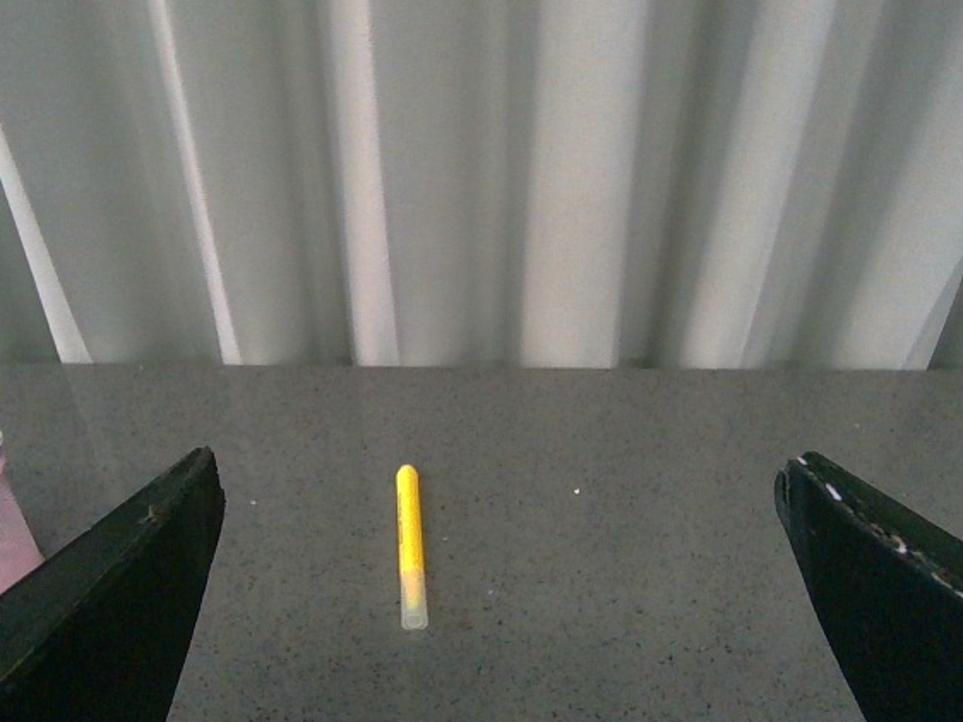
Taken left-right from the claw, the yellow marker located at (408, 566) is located 25 mm to the left.
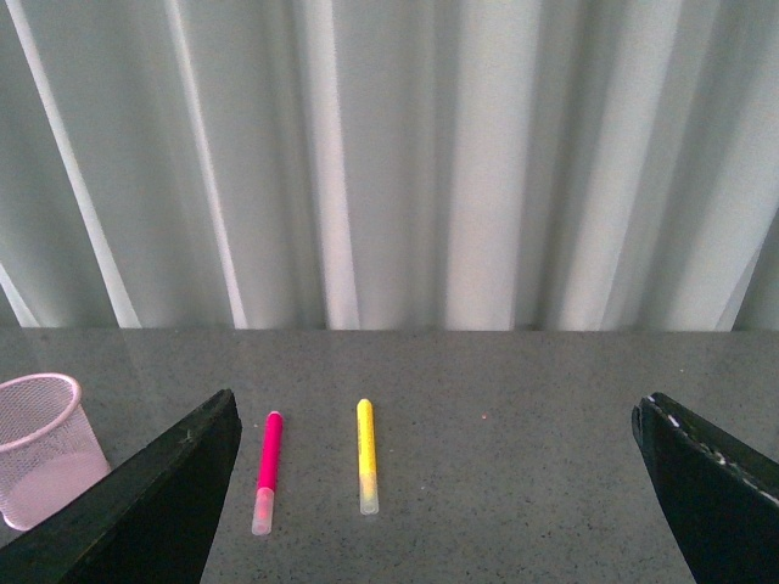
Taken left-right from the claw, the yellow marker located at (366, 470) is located 30 mm to the left.
